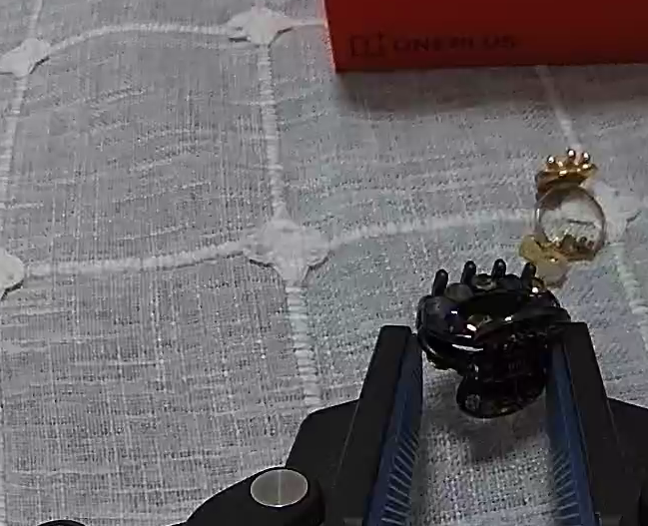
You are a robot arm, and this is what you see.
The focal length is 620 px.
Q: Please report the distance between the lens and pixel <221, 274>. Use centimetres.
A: It's 15.6cm away.
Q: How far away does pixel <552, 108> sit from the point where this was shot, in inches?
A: Maybe 6.6in.
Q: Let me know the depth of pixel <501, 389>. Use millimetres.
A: I'd estimate 118mm.
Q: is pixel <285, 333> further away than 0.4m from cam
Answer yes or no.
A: No
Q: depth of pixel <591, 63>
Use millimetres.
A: I'd estimate 171mm.
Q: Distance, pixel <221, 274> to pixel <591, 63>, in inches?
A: Best guess: 4.1in.
